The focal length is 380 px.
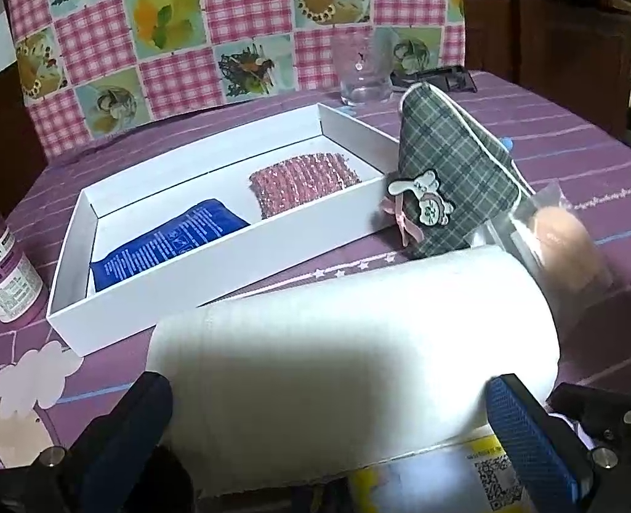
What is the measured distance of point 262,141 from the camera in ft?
1.251

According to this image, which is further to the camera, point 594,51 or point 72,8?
point 594,51

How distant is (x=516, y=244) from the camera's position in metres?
0.173

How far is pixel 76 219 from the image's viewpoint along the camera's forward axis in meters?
0.286

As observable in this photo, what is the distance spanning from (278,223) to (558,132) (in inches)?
13.47

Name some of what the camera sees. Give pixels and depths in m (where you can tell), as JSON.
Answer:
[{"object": "white tissue roll", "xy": [356, 353], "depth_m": 0.114}, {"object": "white shallow box", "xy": [221, 260], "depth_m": 0.213}, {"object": "blue printed packet", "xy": [168, 248]}, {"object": "pink knitted cloth", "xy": [304, 180], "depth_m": 0.280}, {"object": "grey plaid pouch", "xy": [449, 173], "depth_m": 0.183}, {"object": "clear drinking glass", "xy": [363, 69]}]

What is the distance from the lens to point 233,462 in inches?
4.23

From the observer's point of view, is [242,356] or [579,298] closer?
[242,356]

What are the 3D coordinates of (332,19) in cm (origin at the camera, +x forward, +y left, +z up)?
(49.2, -2.2, 36.0)

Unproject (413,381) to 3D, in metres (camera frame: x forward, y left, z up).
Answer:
(0.109, -0.030, -0.038)

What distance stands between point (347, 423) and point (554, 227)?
6.09 inches

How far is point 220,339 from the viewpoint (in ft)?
0.401

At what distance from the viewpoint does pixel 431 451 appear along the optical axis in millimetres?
114

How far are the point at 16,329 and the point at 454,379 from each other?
0.325 m

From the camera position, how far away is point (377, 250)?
0.239 meters

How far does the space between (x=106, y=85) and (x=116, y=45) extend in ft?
0.233

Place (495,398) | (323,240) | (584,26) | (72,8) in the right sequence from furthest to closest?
(584,26)
(72,8)
(323,240)
(495,398)

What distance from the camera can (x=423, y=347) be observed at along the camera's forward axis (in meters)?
0.112
